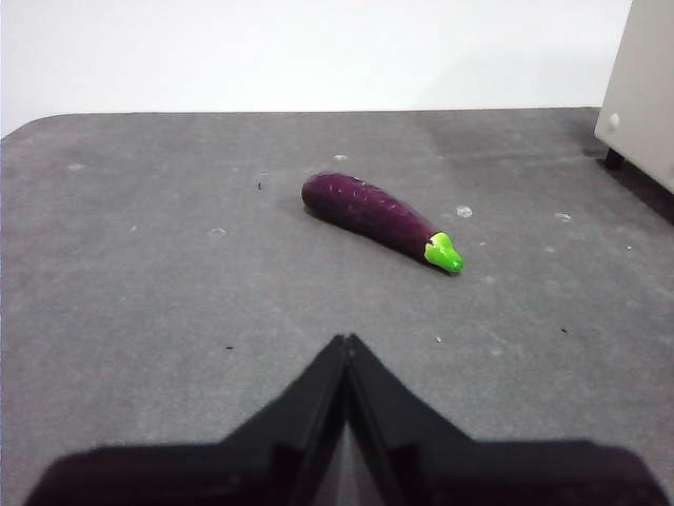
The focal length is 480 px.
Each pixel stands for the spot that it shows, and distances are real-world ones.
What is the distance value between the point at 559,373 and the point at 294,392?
0.242m

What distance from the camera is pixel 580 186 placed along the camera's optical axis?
0.513 meters

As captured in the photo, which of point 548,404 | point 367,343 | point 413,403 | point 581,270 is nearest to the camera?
point 413,403

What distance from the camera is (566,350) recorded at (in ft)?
1.001

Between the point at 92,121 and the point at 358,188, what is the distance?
1.582 feet

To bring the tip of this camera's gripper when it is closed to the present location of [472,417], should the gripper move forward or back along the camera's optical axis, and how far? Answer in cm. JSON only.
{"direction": "forward", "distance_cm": 13.8}

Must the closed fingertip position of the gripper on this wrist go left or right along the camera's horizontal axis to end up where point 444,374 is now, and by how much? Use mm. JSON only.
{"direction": "right", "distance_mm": 59}

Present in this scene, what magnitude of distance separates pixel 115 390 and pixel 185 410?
4.6cm

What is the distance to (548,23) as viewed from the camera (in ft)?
2.318

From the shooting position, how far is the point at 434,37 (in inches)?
27.74

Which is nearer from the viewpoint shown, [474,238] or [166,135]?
[474,238]

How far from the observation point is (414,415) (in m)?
0.086

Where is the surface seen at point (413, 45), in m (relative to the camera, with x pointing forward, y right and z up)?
(0.709, 0.101, 0.307)

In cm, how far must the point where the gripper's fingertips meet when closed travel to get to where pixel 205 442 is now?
15.8

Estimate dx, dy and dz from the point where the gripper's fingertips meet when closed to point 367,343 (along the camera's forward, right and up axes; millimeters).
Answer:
(185, 13, -28)

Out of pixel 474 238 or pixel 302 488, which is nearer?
pixel 302 488

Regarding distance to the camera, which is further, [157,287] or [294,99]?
[294,99]

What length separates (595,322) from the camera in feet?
1.077

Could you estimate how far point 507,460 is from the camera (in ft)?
0.176

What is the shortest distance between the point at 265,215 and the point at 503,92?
49.7cm

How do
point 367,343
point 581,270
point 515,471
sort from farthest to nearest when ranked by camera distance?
point 581,270 → point 367,343 → point 515,471

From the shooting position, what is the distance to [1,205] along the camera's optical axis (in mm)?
465

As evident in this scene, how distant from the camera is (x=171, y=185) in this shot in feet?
1.663

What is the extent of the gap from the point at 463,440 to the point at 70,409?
0.840 feet

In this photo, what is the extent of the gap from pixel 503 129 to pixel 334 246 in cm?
39.3

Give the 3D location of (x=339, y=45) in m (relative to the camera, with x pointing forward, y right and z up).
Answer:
(0.700, -0.007, 0.303)

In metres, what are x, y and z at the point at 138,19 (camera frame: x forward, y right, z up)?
(0.656, -0.282, 0.320)
